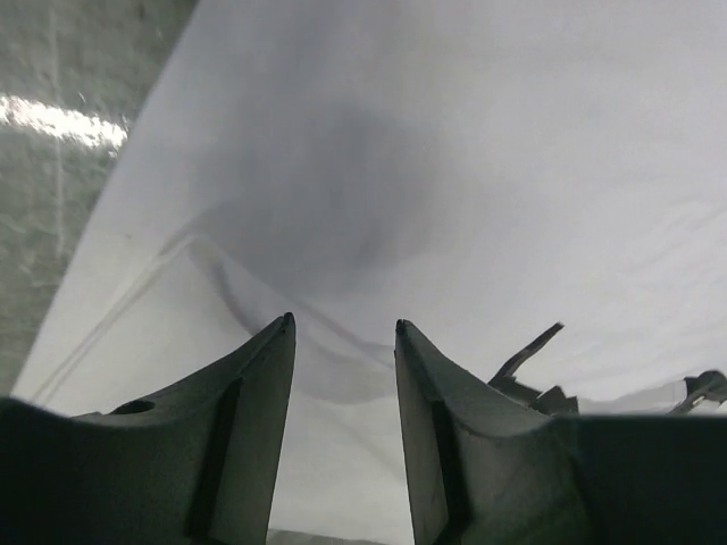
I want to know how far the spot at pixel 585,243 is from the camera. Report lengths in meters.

0.201

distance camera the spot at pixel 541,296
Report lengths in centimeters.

21.4

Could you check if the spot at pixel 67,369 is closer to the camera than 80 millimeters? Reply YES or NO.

NO.

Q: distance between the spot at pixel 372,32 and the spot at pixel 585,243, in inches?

5.3

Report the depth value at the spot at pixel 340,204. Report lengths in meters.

0.156

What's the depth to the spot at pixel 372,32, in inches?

5.0

